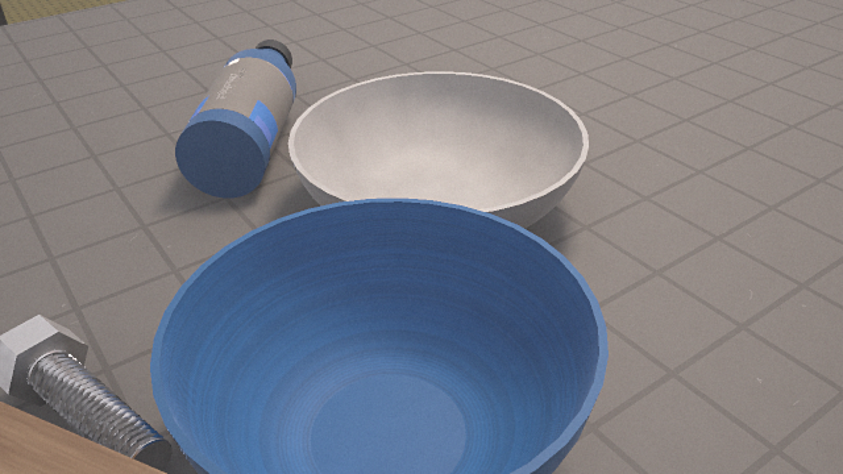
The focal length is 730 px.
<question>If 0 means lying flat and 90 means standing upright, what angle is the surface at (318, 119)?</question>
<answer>76°.</answer>
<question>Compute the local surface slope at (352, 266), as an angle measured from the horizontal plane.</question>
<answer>63°.</answer>
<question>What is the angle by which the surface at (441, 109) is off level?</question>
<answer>56°.</answer>
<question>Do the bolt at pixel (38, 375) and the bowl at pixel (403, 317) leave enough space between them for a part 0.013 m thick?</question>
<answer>Yep.</answer>
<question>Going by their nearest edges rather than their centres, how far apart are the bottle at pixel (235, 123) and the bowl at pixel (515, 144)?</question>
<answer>0.024 m.</answer>
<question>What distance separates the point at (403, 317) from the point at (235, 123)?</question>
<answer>0.167 m.</answer>
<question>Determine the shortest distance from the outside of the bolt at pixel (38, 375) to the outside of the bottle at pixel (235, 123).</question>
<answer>0.134 m.</answer>
